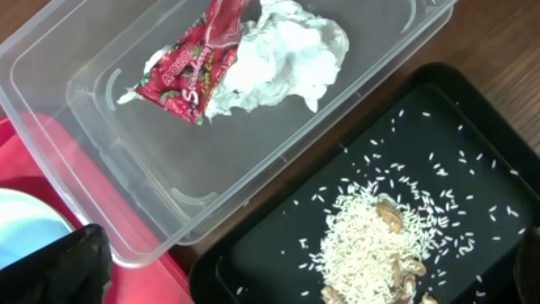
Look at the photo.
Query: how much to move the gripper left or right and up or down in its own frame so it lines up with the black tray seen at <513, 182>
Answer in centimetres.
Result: The alignment correction needed for the black tray seen at <513, 182> in gripper coordinates is 16.5 centimetres right and 14.4 centimetres down.
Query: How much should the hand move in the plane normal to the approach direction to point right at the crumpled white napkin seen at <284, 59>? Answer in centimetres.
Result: Move the gripper 2.5 centimetres left and 5.4 centimetres down.
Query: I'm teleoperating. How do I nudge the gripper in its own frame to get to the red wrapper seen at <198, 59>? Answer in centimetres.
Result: In the gripper's own frame, the offset from the fingertips to the red wrapper seen at <198, 59> is 9.5 centimetres left, 5.0 centimetres down and 25.2 centimetres forward.
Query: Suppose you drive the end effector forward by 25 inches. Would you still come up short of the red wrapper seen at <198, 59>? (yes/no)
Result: No
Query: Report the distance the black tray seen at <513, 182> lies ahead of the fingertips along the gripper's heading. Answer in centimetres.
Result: 21.7 centimetres from the fingertips.
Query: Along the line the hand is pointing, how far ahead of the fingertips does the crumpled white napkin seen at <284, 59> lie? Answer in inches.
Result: Roughly 10.3 inches.
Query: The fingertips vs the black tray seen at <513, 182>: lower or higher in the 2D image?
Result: In the 2D image, the fingertips appear lower than the black tray seen at <513, 182>.
